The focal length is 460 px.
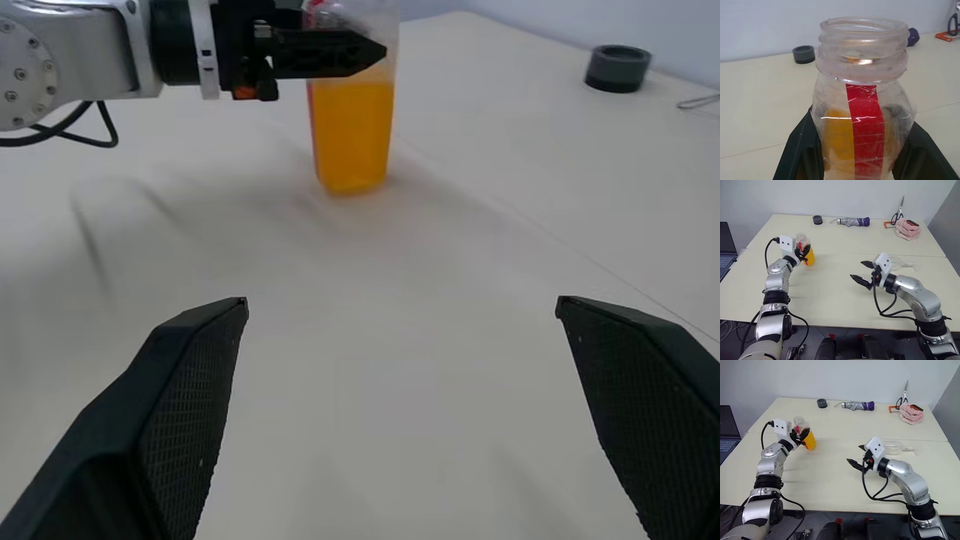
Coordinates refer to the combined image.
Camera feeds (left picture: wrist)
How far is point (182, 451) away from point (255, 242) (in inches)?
10.55

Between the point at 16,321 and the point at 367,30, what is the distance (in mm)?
279

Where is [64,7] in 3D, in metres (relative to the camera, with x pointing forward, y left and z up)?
(0.239, 0.157, 0.139)

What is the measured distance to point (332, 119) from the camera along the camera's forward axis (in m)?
0.33

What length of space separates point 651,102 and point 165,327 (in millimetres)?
608

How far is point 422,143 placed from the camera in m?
0.44

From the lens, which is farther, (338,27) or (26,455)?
(338,27)

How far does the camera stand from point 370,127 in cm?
34.5

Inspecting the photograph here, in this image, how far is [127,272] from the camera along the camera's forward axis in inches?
11.91

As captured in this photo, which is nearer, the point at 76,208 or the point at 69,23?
the point at 69,23

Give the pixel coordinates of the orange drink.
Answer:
[350,128]

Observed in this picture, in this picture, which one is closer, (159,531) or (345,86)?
(159,531)

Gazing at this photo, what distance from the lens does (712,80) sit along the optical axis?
1.791 ft

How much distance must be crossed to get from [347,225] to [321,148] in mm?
62

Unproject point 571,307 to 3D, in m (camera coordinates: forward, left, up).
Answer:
(0.099, -0.046, -0.008)

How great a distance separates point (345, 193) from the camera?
375mm

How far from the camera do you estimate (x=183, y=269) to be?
30.5 centimetres

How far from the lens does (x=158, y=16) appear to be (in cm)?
26.2
